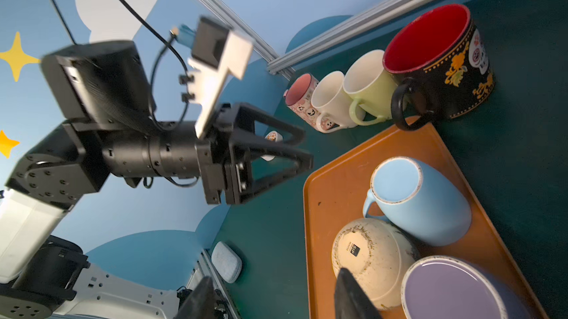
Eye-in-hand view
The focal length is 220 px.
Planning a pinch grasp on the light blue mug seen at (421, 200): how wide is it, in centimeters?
7.4
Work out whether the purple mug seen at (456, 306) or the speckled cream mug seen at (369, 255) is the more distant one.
speckled cream mug
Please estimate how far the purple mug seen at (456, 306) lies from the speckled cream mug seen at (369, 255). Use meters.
0.081
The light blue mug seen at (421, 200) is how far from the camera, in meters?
0.235
